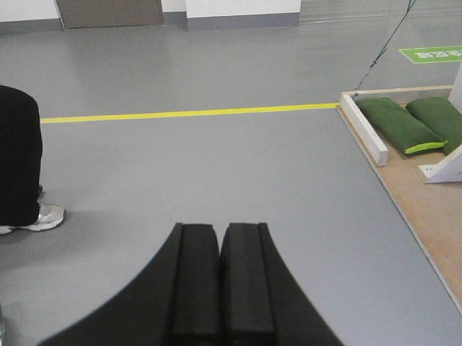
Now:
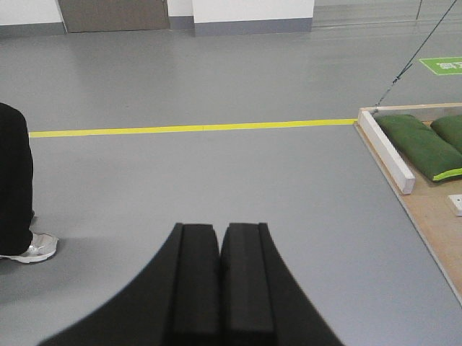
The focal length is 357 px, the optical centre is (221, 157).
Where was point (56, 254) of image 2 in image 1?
[64, 222]
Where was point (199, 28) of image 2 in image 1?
[192, 23]
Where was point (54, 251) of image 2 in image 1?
[61, 218]
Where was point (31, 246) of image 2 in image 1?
[40, 215]
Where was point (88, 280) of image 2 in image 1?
[94, 243]
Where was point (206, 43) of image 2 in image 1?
[198, 37]
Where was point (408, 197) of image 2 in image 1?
[382, 169]
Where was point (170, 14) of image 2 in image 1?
[163, 10]
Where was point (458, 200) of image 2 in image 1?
[427, 170]
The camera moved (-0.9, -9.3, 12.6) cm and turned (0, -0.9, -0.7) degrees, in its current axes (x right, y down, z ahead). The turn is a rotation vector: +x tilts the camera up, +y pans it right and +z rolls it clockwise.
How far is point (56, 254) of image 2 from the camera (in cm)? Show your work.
Same point in image 1: (64, 222)
Lens distortion: small
Corrected for the turn = (64, 222) rotated by (0, 0.9, 0.7) degrees = (70, 220)
Shift in y = 220 - 254 = -34 px
Pixels from centre = 220 - 157 = 63 px
Depth = (focal length * move down - pixels from centre * move ahead) / shift = (357 * (-9.3) - 63 * 12.6) / (-34) = (-3320.1 - 793.8) / (-34) = -4113.9 / (-34) = 121.0 cm
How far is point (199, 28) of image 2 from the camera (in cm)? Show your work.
Same point in image 1: (192, 23)
Lens distortion: small
Corrected for the turn = (192, 23) rotated by (0, 0.9, 0.7) degrees = (199, 23)
Shift in y = 23 - 28 = -5 px, too small to triangulate
Estimated depth ≈ 298.2 cm
